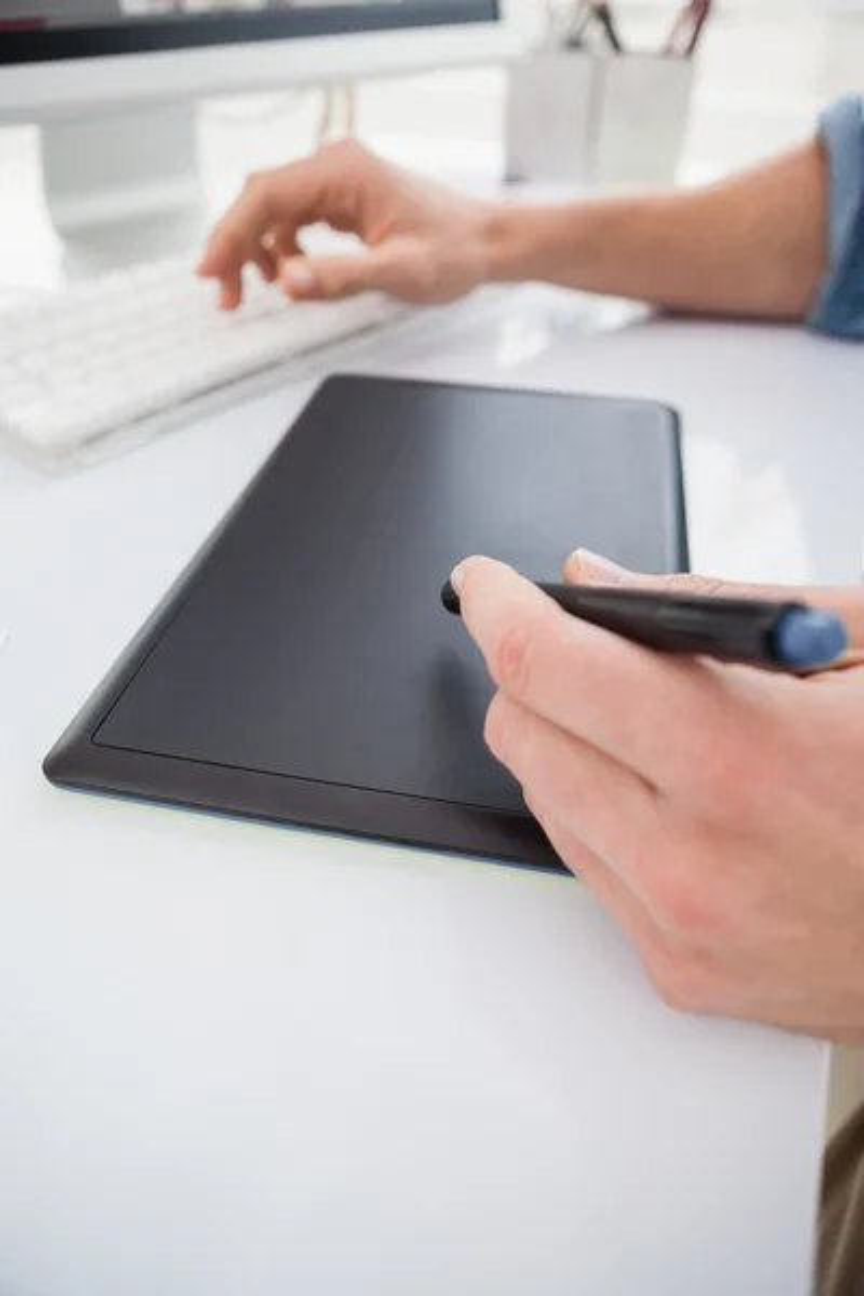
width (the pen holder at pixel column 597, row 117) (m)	0.123
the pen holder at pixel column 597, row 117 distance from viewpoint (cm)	96.0
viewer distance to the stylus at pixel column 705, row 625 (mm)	391
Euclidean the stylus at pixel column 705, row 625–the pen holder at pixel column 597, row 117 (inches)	26.5
